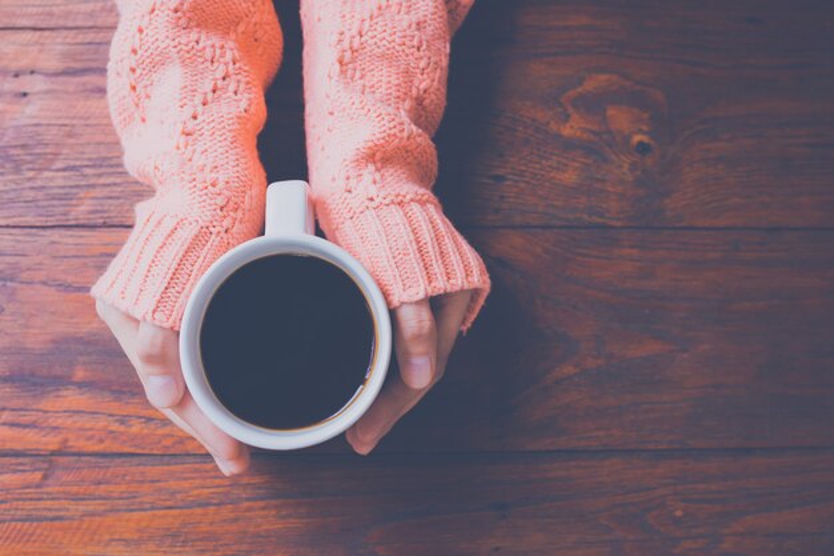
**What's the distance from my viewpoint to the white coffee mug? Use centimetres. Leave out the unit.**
50.0

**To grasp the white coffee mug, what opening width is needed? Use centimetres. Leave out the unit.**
9.1

